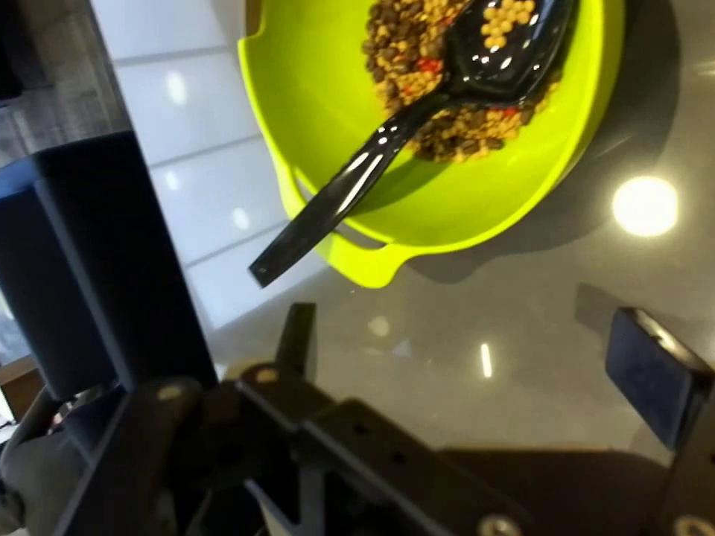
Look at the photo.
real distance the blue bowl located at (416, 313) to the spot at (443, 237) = No blue bowl in view
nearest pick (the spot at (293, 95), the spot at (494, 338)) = The spot at (293, 95)
